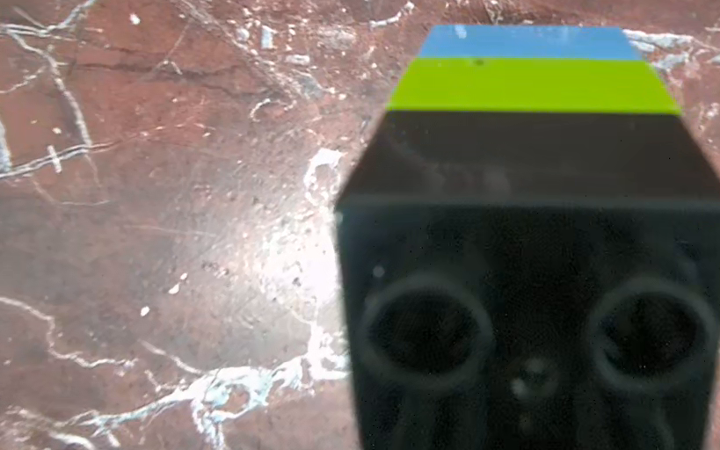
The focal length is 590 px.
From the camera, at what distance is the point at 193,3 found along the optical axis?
0.211m

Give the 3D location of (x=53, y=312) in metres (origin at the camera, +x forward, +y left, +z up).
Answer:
(0.273, 0.110, -0.028)

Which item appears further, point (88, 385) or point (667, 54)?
point (88, 385)

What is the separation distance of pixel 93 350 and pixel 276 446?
0.079 m

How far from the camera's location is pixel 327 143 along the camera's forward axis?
21.7cm

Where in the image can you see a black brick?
[533,303]

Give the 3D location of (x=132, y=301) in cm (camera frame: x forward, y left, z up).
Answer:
(26.2, 8.0, -2.4)

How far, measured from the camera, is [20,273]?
0.269m

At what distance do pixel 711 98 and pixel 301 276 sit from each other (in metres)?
0.160

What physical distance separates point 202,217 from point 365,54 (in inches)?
3.32

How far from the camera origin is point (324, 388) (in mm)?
256

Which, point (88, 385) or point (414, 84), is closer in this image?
point (414, 84)

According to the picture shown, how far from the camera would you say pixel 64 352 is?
27.9cm

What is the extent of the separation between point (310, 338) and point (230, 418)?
49mm

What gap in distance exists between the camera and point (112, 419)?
0.938ft

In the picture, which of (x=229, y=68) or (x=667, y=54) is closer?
(x=667, y=54)

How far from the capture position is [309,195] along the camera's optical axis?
22.7 cm

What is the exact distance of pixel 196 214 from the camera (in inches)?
9.49
